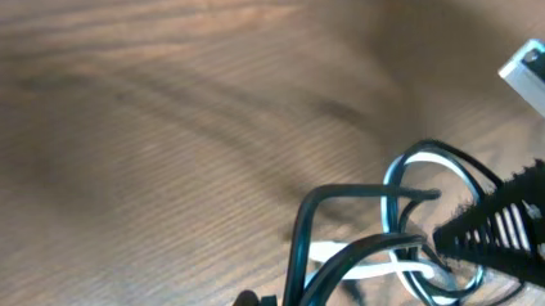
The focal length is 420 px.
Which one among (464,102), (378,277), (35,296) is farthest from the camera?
(464,102)

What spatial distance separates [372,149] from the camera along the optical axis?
1.046 feet

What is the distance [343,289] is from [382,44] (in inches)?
7.91

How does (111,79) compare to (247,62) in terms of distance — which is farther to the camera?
(247,62)

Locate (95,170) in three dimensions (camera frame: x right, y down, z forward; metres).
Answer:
(-0.102, 0.010, 0.244)

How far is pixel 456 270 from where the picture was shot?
0.302 metres

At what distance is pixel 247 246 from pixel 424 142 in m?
0.163

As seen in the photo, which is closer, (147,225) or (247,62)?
(147,225)

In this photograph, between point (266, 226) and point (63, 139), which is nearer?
point (63, 139)

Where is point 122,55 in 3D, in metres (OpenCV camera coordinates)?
(-0.094, -0.061, 0.266)

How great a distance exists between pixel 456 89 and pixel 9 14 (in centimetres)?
34.1

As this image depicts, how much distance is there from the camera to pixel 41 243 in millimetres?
224

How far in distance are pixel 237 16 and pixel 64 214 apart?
17.5 centimetres

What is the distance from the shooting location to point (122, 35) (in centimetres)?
27.0

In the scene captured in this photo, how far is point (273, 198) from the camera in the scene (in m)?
0.280

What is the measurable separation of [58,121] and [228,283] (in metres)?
0.138

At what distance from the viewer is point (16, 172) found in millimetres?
228

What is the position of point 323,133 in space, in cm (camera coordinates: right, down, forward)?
(3.7, -1.4, 30.7)

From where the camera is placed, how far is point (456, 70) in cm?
37.5

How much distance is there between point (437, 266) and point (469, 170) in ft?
0.339

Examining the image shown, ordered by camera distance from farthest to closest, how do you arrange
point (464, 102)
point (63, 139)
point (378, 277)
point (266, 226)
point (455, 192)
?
point (464, 102), point (455, 192), point (378, 277), point (266, 226), point (63, 139)

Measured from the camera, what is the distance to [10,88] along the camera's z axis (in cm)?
23.8

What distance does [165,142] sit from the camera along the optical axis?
26.3 centimetres
